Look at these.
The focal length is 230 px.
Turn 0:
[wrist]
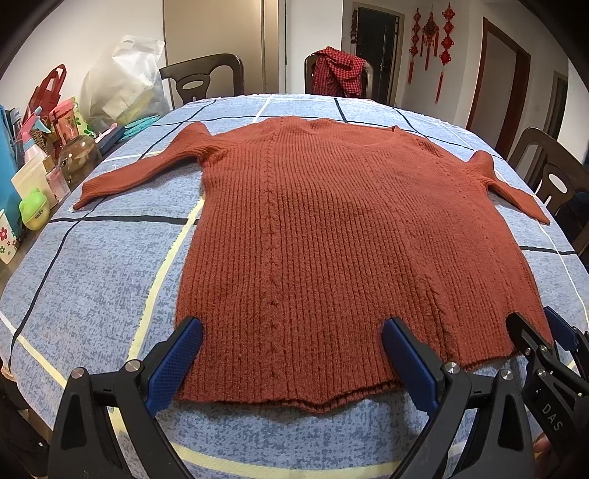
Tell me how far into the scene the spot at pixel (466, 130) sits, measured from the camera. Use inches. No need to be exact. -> 18 in
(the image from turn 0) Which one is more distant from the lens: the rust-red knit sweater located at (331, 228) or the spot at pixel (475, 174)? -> the spot at pixel (475, 174)
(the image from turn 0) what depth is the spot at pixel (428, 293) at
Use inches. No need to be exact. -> 5 in
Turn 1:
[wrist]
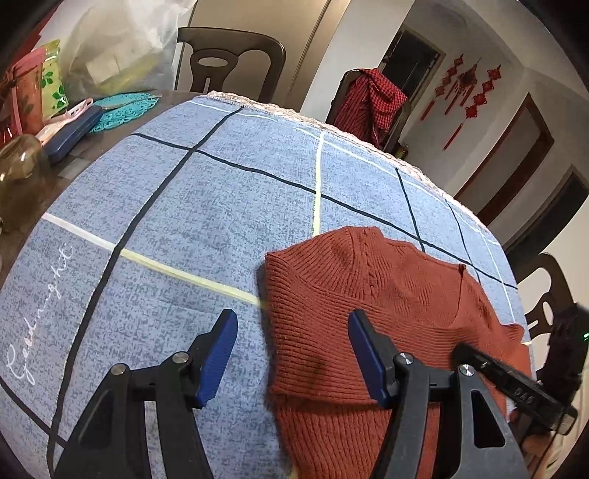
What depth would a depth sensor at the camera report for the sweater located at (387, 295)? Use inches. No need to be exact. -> 7 in
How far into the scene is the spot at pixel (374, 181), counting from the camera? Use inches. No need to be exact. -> 13 in
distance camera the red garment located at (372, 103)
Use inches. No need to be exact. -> 32 in
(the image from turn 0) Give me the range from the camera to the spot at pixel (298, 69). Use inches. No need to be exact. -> 50 in
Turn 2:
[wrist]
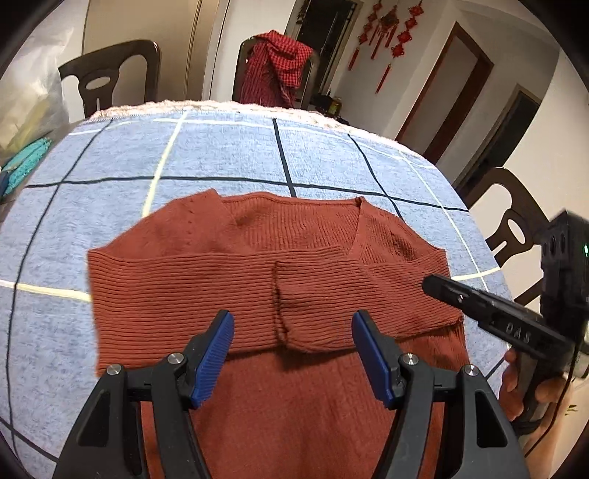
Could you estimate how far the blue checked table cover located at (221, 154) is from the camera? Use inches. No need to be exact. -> 11 in
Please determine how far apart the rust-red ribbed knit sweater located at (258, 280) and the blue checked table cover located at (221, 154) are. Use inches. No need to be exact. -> 8 in
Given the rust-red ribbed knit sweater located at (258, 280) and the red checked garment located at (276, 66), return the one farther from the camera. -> the red checked garment
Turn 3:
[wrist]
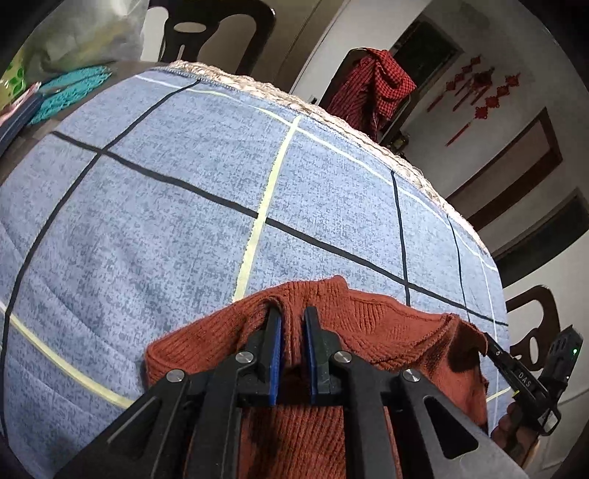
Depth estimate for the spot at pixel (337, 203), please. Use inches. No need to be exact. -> 9 in
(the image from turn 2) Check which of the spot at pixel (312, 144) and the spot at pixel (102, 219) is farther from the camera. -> the spot at pixel (312, 144)
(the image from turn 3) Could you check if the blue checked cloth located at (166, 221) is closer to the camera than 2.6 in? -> no
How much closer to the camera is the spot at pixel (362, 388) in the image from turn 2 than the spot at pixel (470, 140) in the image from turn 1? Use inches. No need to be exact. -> 56 in
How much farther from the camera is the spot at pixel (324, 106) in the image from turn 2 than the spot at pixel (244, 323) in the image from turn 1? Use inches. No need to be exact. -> 101 in
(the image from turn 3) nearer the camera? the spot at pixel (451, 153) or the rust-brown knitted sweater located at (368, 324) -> the rust-brown knitted sweater located at (368, 324)
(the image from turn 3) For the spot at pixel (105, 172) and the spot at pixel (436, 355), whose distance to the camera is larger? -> the spot at pixel (436, 355)
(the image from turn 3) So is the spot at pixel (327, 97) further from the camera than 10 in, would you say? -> yes
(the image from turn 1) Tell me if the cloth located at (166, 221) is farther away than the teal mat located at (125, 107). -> no
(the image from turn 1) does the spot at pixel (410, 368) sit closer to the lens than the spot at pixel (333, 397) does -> yes
